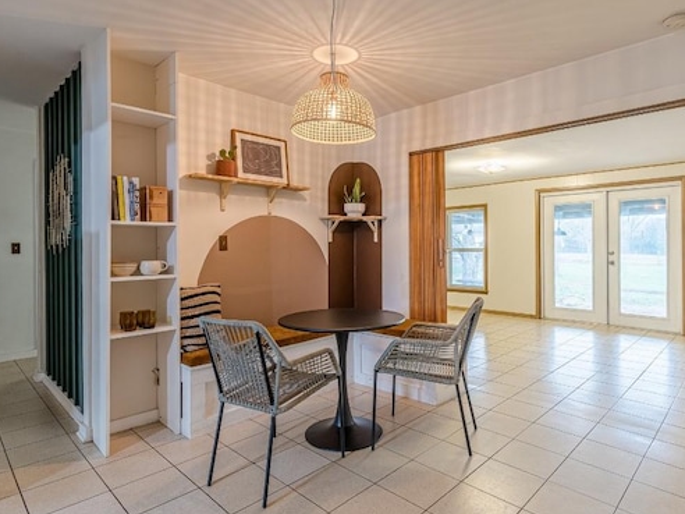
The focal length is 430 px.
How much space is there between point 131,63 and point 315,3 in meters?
1.51

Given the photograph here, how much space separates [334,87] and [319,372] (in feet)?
5.22

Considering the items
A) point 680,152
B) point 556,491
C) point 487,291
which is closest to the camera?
point 556,491

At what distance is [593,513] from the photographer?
1878mm

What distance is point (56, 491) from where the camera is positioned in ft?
7.20

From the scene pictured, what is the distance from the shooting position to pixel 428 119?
3566mm

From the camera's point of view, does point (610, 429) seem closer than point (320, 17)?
No

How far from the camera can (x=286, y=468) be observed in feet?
7.69

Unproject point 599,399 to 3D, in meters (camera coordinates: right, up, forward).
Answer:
(1.99, -1.10, 3.23)

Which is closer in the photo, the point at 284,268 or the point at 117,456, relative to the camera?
the point at 117,456

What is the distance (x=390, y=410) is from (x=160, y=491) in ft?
5.15

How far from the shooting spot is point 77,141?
2.92m

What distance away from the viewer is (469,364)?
4.33 meters

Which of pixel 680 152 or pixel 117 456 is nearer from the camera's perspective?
pixel 117 456

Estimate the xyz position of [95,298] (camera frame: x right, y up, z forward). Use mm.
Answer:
(-1464, -246, 2614)

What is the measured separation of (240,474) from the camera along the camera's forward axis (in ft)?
7.54

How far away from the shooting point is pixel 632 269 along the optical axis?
5849mm

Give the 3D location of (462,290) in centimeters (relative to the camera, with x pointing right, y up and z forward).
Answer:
(222, -61, 775)

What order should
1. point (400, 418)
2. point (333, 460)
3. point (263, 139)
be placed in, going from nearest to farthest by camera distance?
point (333, 460) < point (400, 418) < point (263, 139)

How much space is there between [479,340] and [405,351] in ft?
9.10

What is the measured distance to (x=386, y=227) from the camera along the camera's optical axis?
12.8ft

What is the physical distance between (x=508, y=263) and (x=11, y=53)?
6682mm

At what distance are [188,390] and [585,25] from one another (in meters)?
3.19
